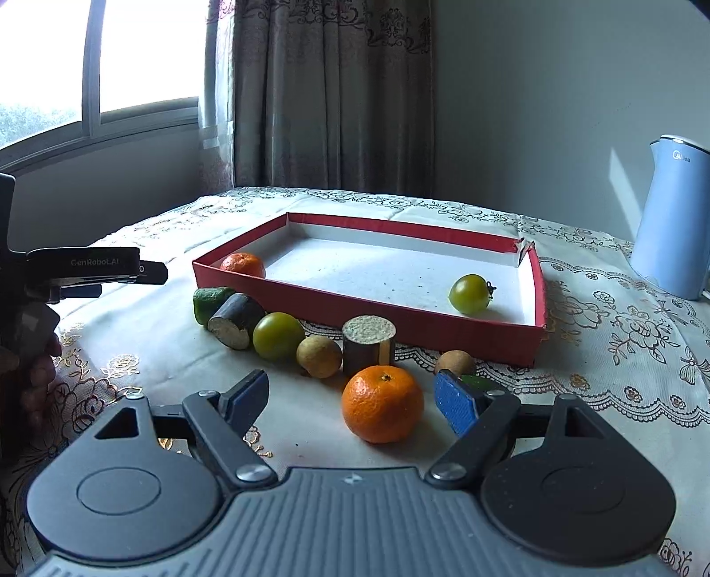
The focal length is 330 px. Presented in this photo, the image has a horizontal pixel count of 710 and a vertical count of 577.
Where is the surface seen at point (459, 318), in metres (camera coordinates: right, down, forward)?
(0.072, 0.015, 0.213)

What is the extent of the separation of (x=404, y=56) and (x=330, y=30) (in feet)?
1.237

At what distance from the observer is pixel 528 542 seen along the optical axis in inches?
1.36

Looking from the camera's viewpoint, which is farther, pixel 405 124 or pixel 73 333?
pixel 405 124

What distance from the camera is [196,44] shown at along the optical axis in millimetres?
733

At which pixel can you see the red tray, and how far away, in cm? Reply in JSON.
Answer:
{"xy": [368, 306], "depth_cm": 23.4}

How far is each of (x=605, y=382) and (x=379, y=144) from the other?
1175mm

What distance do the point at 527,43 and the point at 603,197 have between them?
603 mm

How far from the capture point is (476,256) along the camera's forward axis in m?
0.372

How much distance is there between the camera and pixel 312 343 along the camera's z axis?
20.4cm

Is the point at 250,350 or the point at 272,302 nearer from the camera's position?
the point at 250,350

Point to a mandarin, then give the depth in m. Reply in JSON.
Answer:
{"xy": [383, 403], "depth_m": 0.152}

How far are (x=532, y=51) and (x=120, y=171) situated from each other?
139.8 centimetres

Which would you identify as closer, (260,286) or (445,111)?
(260,286)

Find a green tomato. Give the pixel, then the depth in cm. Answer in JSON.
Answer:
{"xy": [469, 294], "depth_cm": 26.5}

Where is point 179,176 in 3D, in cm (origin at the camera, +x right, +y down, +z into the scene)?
(-53.2, -36.9, 88.2)

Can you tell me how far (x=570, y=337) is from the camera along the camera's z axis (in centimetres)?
24.2

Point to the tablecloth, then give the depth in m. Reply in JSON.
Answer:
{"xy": [621, 355], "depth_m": 0.217}

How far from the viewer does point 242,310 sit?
9.19 inches

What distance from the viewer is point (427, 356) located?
0.234 meters

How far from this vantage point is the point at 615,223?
2.581 feet
